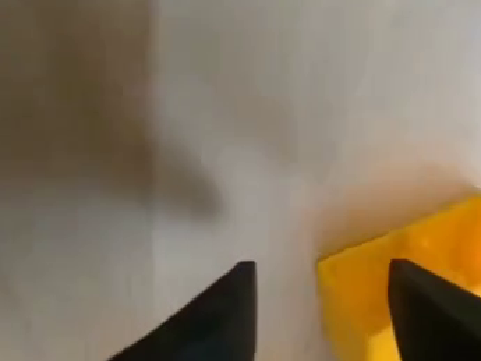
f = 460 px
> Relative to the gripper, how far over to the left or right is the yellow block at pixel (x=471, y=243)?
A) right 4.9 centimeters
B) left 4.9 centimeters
A) right 4.9 centimeters
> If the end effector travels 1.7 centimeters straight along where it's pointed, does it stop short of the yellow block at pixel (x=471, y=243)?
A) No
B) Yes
B) Yes
